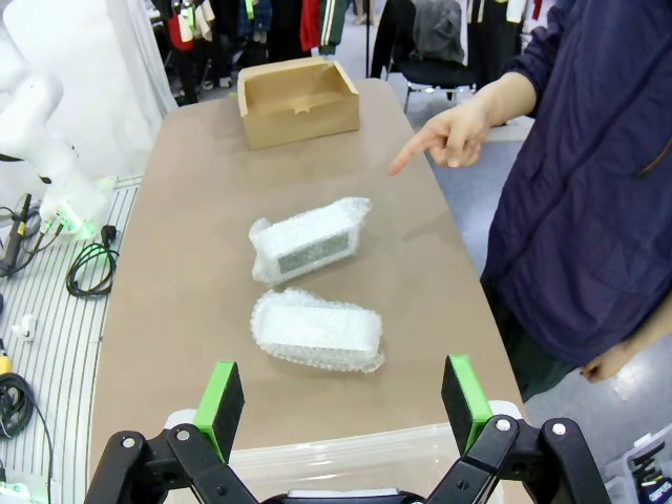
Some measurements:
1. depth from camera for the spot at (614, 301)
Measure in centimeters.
around 41.9 cm
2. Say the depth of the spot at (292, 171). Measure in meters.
around 0.722 m
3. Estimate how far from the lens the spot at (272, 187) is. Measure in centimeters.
around 69.7 cm
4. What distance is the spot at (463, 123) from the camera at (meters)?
around 0.468 m
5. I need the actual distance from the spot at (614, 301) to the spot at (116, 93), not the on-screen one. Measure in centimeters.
around 209.7 cm
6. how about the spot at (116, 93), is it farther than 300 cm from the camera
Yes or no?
no
